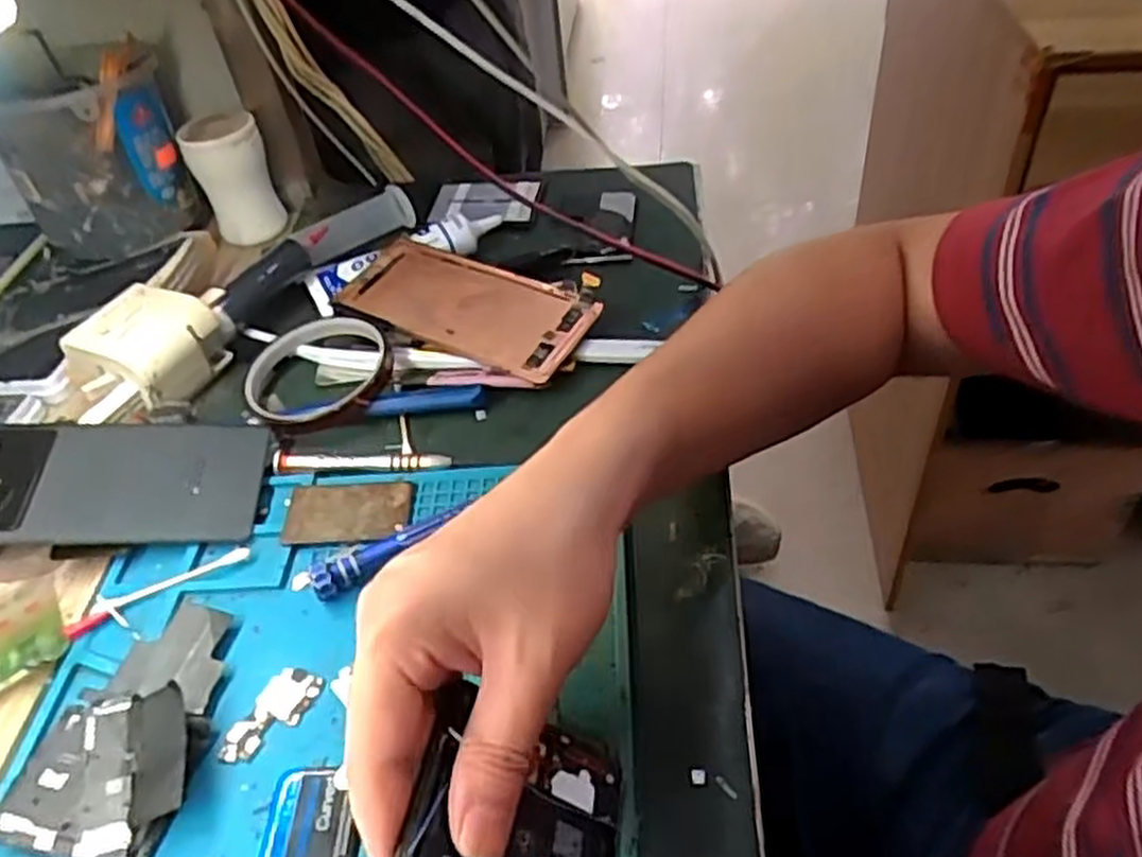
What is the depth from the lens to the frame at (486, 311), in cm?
50.6
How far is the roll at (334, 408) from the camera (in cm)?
48.0
